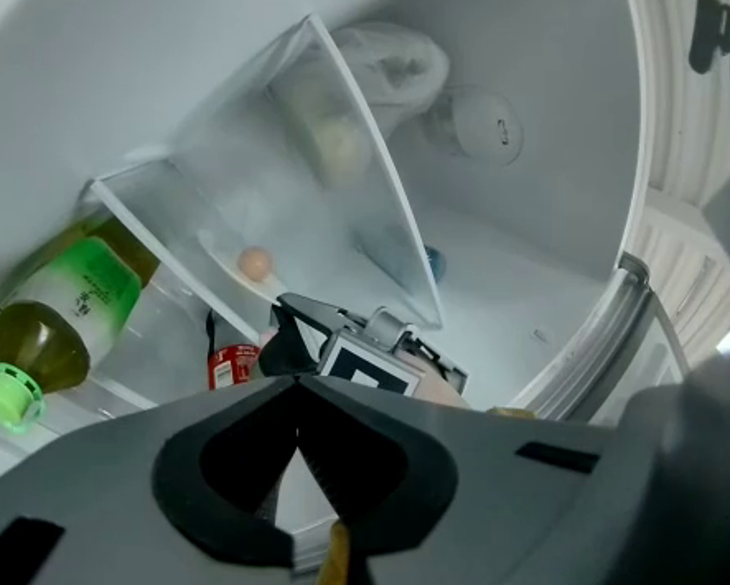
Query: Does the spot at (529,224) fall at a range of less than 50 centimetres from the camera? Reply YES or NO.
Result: YES
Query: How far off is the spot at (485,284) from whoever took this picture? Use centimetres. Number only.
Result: 41.0
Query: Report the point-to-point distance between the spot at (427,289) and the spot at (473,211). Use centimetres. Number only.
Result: 25.5
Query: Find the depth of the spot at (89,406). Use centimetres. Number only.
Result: 17.2
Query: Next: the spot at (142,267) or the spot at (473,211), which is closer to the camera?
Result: spot at (142,267)
